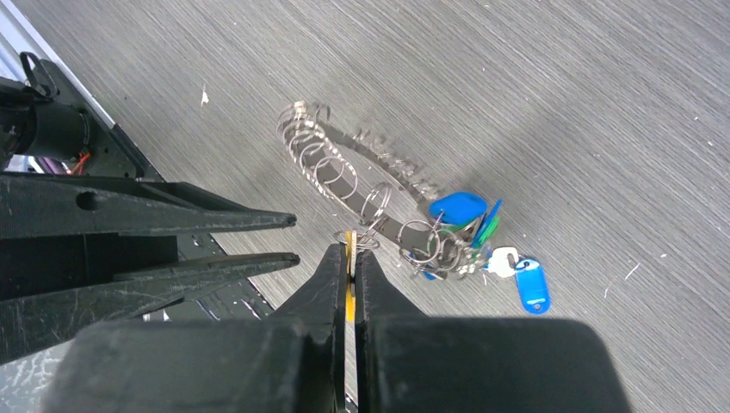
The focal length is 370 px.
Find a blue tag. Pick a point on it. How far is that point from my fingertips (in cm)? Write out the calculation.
Where the fingertips would meet: pixel (352, 256), depth: about 14.9 cm
Blue tag: pixel (528, 270), depth: about 31.4 cm
Forward = object depth - fingertip depth = 31.4 - 14.9 = 16.5 cm
Right of the fingertips: about 14.5 cm
Down from the fingertips: about 3.2 cm
Straight-line distance = sqrt(forward^2 + right^2 + down^2) = sqrt(16.5^2 + 14.5^2 + 3.2^2) = 22.2 cm
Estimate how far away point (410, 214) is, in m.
0.341
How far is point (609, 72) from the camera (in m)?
0.296
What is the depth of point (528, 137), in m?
0.313
